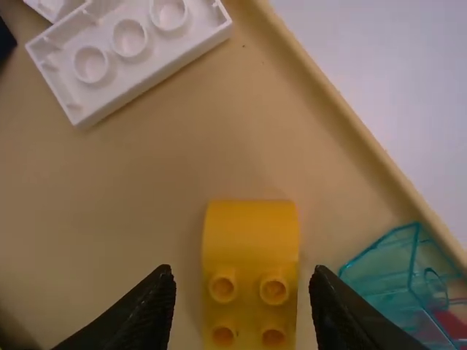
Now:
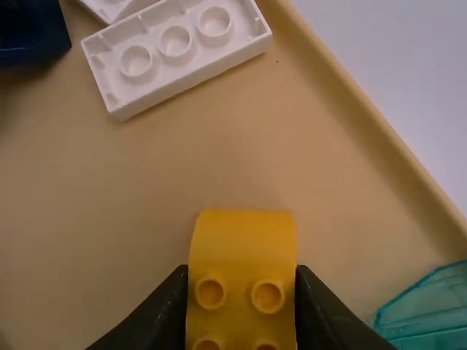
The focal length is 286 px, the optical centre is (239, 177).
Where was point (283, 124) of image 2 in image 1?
[252, 111]
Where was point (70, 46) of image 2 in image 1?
[15, 44]
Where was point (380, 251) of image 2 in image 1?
[346, 219]
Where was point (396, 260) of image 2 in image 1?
[360, 226]
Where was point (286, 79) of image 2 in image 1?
[251, 63]
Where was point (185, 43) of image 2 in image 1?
[141, 38]
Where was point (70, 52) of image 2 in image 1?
[17, 49]
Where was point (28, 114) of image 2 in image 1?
out of view
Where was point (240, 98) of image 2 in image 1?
[208, 88]
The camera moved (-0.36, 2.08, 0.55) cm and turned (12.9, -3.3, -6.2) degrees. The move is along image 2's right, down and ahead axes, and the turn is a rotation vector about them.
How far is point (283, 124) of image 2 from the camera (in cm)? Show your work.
In image 1: (252, 111)
Lens distortion: small
Without the rotation = (252, 111) rotated by (-12.9, 3.3, 6.2) degrees = (272, 179)
Parallax in y = 179 − 124 = 55 px
Pixels from centre = 179 − 177 = 2 px
Depth = (focal length × move down − pixels from centre × move ahead) ÷ parallax = (286 × 2.08 − 2 × 0.55) ÷ 55 = (594.88 − 1.1) ÷ 55 = 593.78 ÷ 55 = 10.8 cm
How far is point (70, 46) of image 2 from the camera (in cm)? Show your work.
In image 1: (15, 44)
Lens distortion: small
Without the rotation = (15, 44) rotated by (-12.9, 3.3, 6.2) degrees = (67, 100)
Parallax in y = 100 − 46 = 54 px
Pixels from centre = 100 − 177 = -77 px
Depth = (focal length × move down − pixels from centre × move ahead) ÷ parallax = (286 × 2.08 − (-77) × 0.55) ÷ 54 = (594.88 − (-42.35)) ÷ 54 = 637.23 ÷ 54 = 11.8 cm
